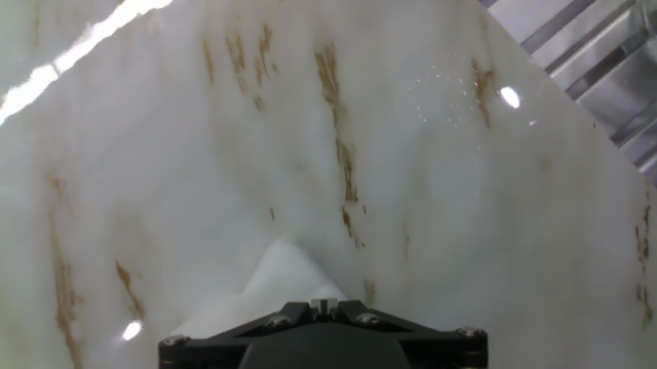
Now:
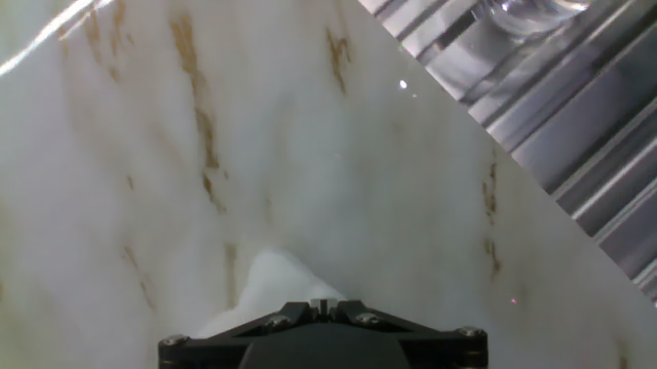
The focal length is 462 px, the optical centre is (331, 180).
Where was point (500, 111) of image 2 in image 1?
[654, 150]
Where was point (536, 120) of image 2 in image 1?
out of view
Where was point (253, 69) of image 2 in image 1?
[395, 101]
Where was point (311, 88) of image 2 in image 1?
[454, 122]
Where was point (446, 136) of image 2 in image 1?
[594, 175]
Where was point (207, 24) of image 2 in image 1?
[351, 54]
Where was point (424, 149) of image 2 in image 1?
[571, 187]
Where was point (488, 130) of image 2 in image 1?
[640, 170]
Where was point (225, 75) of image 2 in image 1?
[367, 106]
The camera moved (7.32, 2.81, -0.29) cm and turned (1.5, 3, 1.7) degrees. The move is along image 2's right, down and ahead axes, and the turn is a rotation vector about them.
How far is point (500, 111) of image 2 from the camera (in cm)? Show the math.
In image 1: (654, 150)
Lens distortion: small
With the camera's turn undone = (654, 150) rotated by (-1.5, -3, -1.7) degrees = (618, 154)
Shift in x = 618 - 500 = 118 px
Pixels from centre = 618 - 331 = 287 px
Depth = (focal length · move right - pixels from centre · move ahead) / shift = (462 · 7.32 - 287 · (-0.29)) / 118 = (3381.84 - (-83.23)) / 118 = 3465.07 / 118 = 29.4 cm
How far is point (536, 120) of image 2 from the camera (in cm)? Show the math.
In image 1: out of view, so can't triangulate
Depth ≈ 30.3 cm
